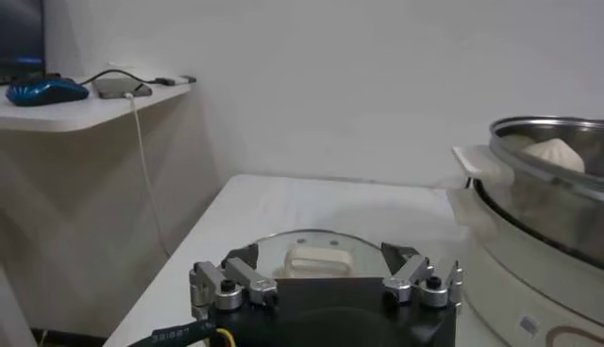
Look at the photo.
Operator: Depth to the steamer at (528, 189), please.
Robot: 11.7 inches
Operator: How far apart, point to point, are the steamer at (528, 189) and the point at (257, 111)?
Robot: 21.6 inches
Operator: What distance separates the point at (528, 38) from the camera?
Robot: 23.1 inches
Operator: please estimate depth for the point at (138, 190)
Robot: 32.5 inches
